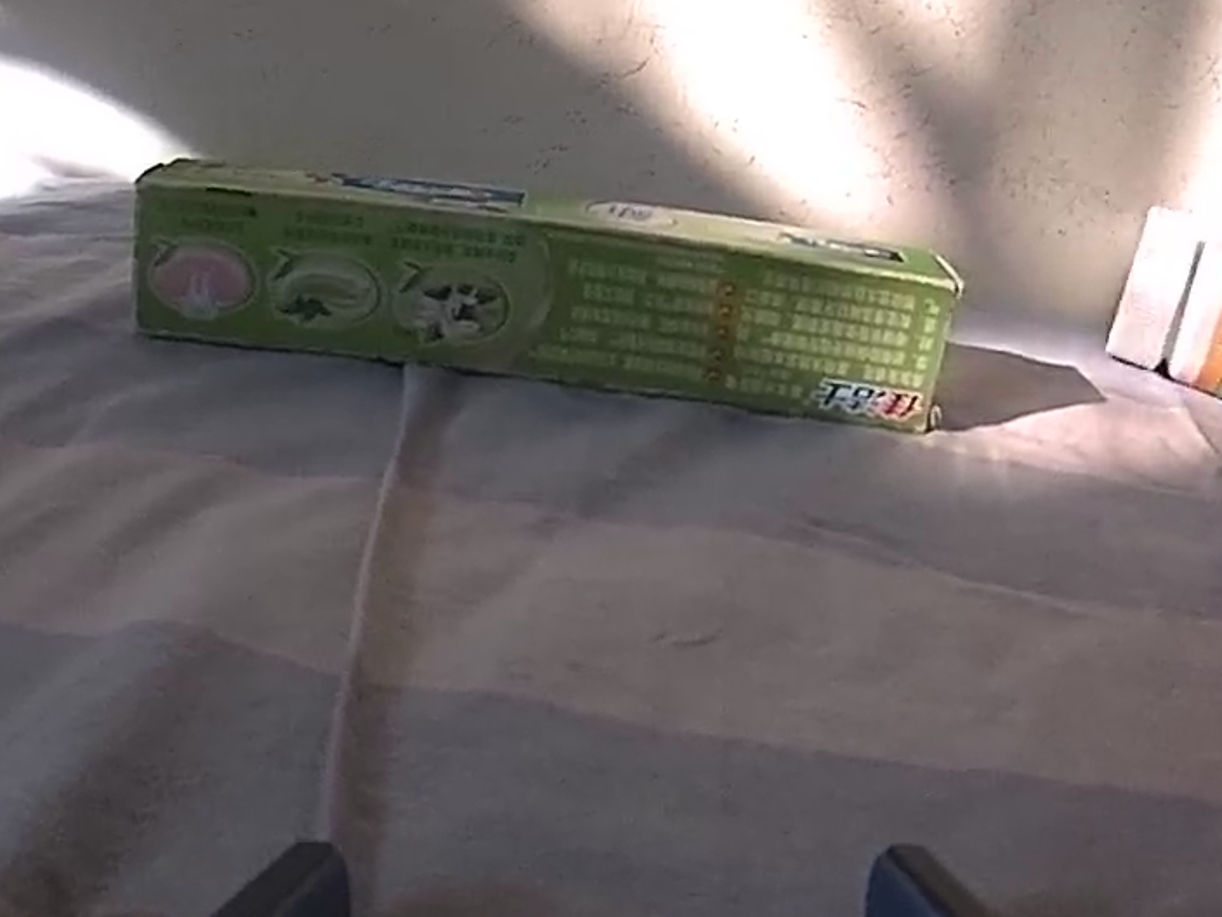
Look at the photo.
Input: Roughly how long would you say the long green toothpaste box seen at (735, 311) is? Answer in a sentence.
Output: At its longest, the long green toothpaste box seen at (735, 311) measures roughly 19.7 cm.
Input: What's the grasp width for the long green toothpaste box seen at (735, 311)? Answer in a sentence.
Output: The true width of the long green toothpaste box seen at (735, 311) is 4.3 cm.
